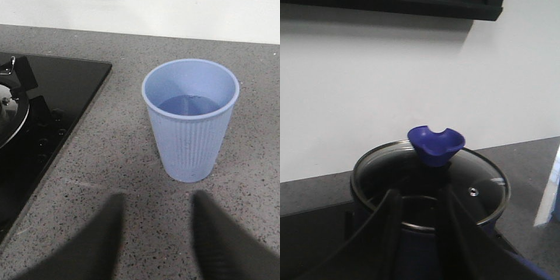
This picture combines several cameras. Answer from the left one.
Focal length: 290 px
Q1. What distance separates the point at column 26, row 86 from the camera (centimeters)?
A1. 41.4 cm

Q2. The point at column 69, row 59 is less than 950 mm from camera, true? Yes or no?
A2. yes

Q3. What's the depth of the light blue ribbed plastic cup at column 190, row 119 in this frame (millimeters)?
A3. 217 mm

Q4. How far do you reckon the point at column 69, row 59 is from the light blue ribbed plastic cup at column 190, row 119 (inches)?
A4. 12.7 in

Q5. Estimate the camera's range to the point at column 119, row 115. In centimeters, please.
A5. 39.2 cm

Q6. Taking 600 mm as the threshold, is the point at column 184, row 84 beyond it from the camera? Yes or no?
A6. no

